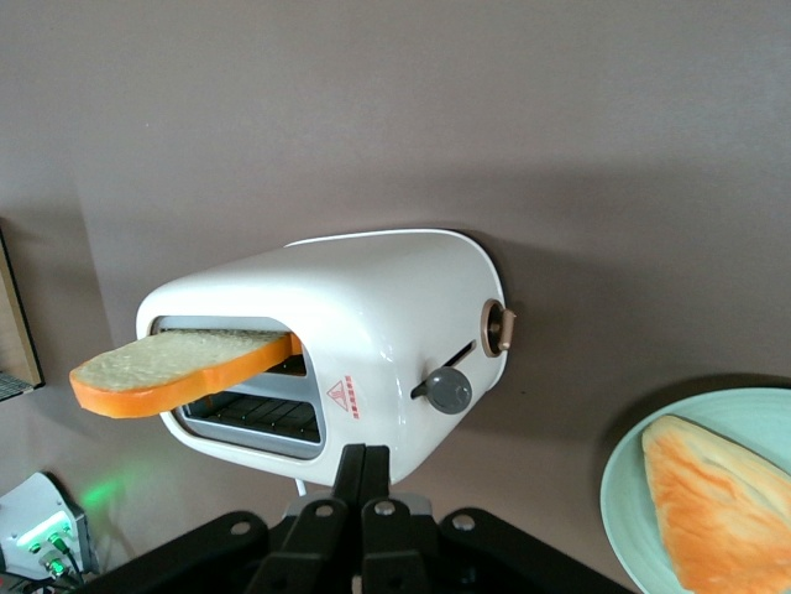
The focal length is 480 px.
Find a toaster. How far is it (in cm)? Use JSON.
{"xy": [399, 321], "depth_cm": 24.4}
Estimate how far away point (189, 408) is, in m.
0.341
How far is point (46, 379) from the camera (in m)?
0.843
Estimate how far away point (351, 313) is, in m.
0.237
